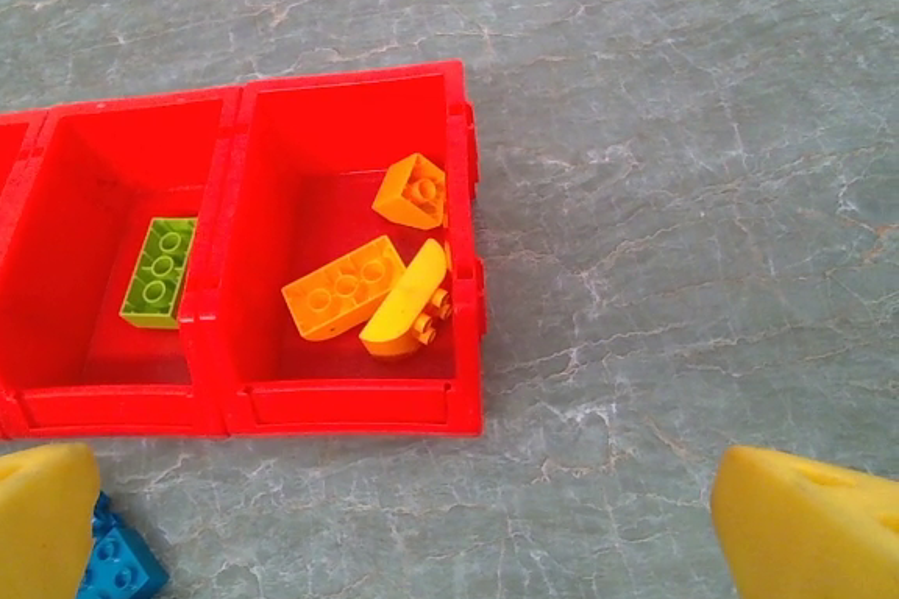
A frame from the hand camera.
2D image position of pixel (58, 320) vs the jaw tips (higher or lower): Higher.
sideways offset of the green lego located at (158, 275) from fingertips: 14.2 cm left.
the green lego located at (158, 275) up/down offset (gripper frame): 9.5 cm down.
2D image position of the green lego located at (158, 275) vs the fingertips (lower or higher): Higher.
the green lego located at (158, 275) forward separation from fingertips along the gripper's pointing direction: 23.6 cm.
